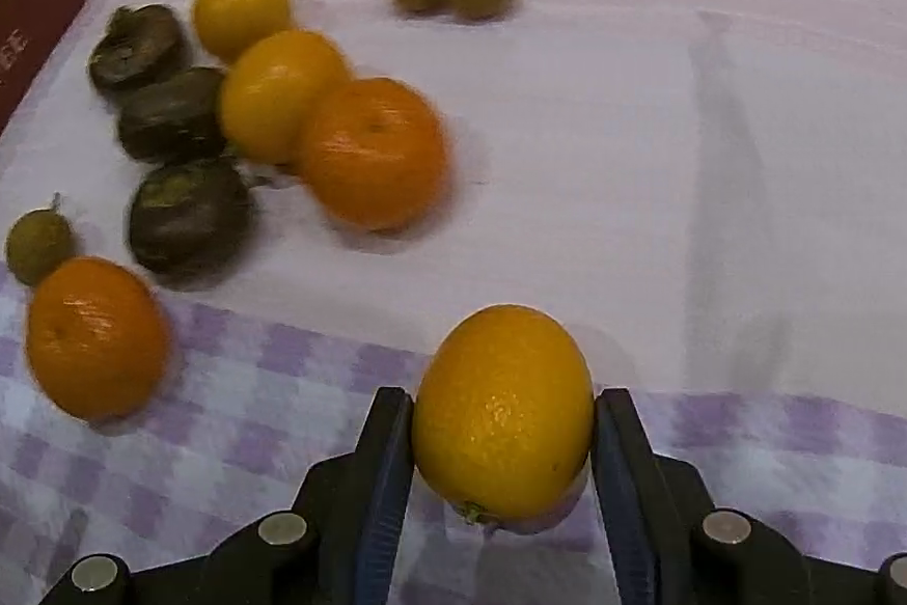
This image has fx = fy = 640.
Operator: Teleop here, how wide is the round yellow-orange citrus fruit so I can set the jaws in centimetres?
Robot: approx. 3.2 cm
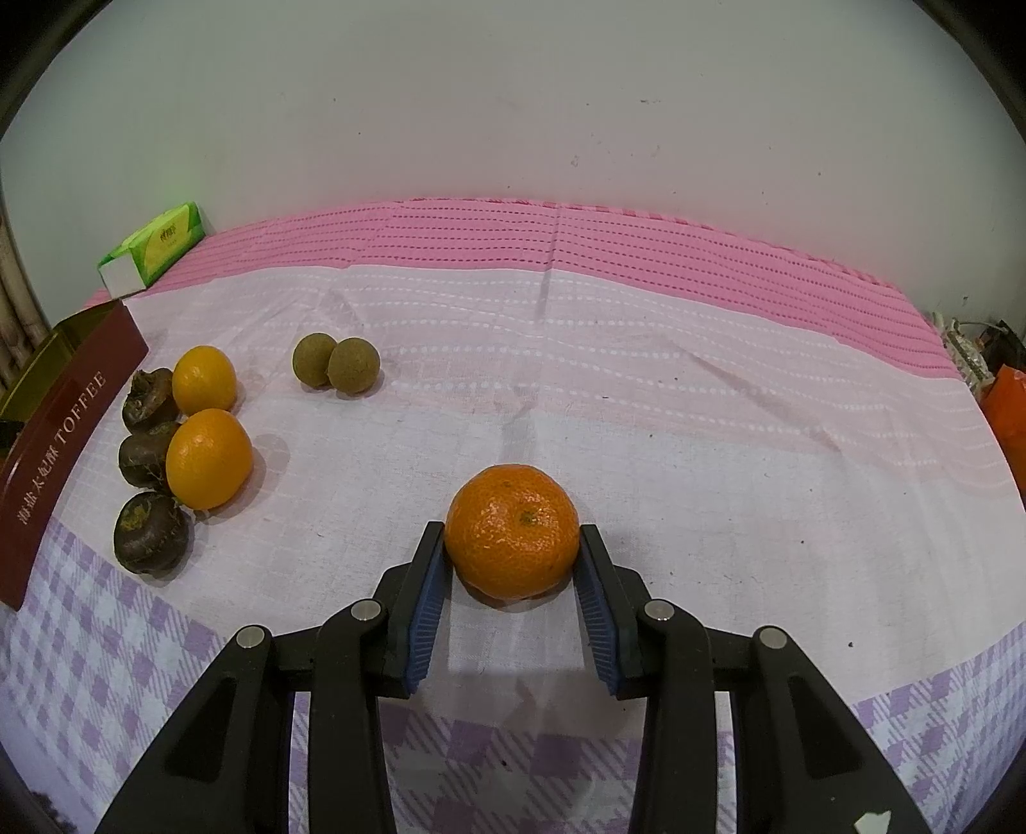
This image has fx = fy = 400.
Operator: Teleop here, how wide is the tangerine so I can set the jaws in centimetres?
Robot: approx. 3.8 cm
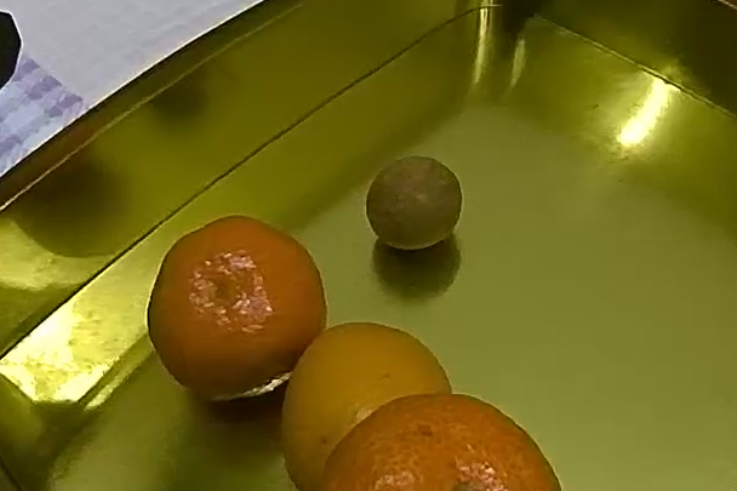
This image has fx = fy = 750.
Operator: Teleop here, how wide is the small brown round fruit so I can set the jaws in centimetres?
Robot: approx. 2.6 cm
